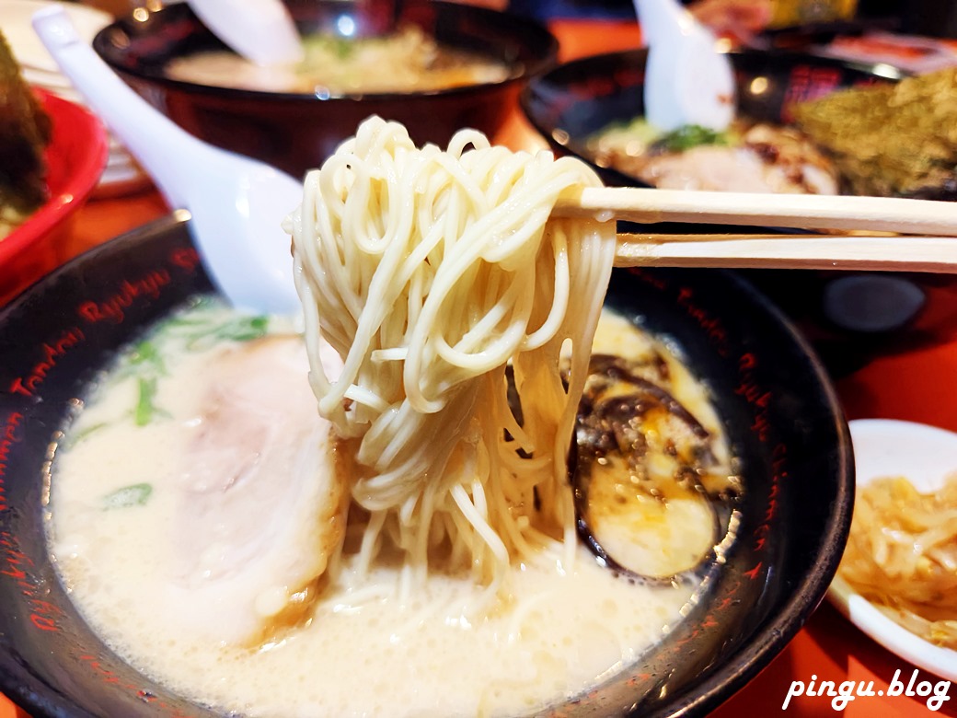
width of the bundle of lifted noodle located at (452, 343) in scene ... 0.06 m
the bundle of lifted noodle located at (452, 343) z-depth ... 0.20 m
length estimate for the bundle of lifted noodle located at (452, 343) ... 0.10 m
